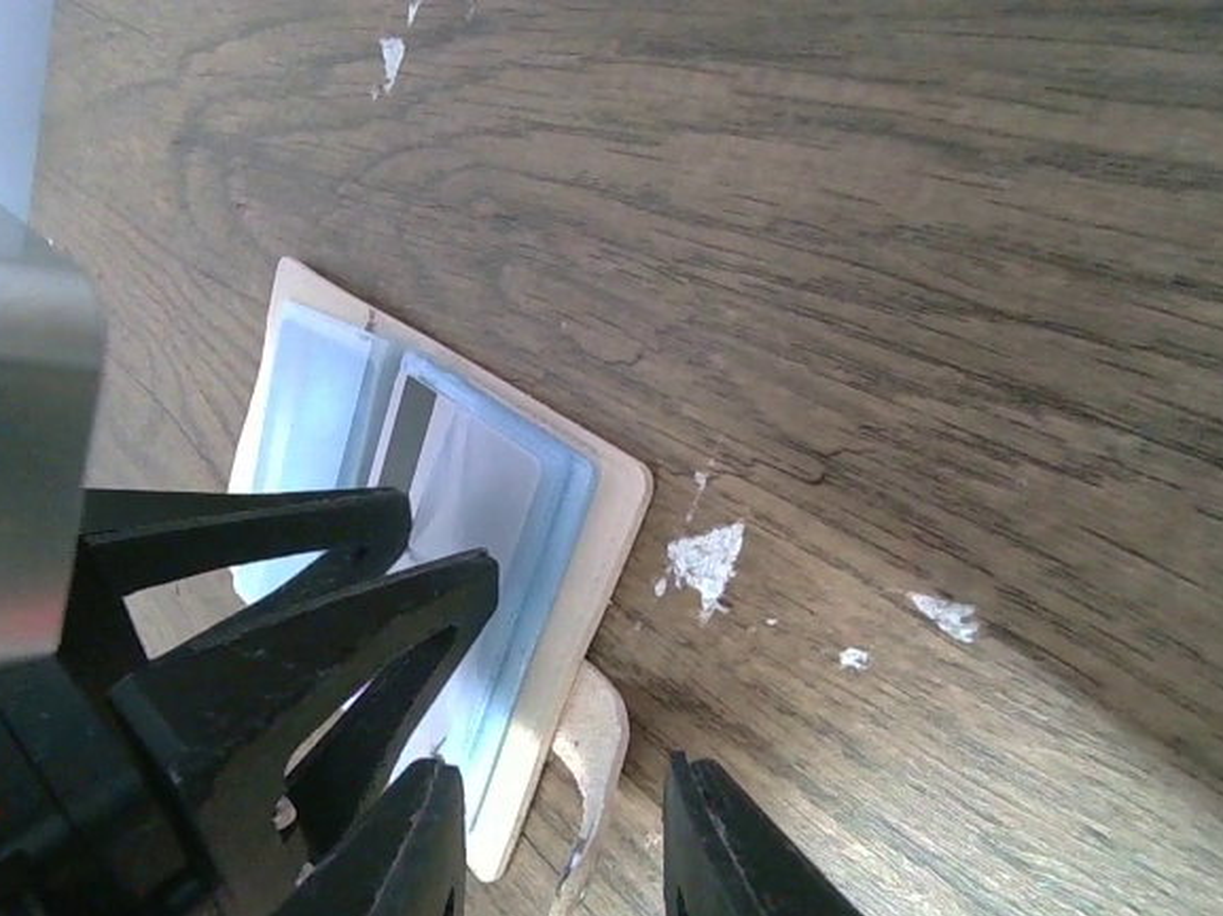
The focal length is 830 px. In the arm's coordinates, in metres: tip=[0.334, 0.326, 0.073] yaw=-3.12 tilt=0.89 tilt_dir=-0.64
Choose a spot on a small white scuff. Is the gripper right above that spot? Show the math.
Small white scuff: pixel (702, 562)
Spot straight below the gripper: (805, 734)
Offset right in the image: about -0.018 m
Offset up in the image: about 0.027 m
Image right, in the arm's axes = (cos(yaw), sin(yaw)) = (cos(-3.12), sin(-3.12)) = (-1.000, -0.022)
Image up, in the arm's axes = (-sin(yaw), cos(yaw)) = (0.022, -1.000)
Move = offset right * image right + offset up * image up = -0.018 * (-1.000, -0.022) + 0.027 * (0.022, -1.000) = (0.019, -0.027) m
Goal = tip + move = (0.334, 0.326) + (0.019, -0.027) = (0.353, 0.299) m
Distance to move = sqrt(0.019^2 + (-0.027)^2) = 0.033 m
Lined up (within 0.02 m)? 0.033 >= 0.02, so no
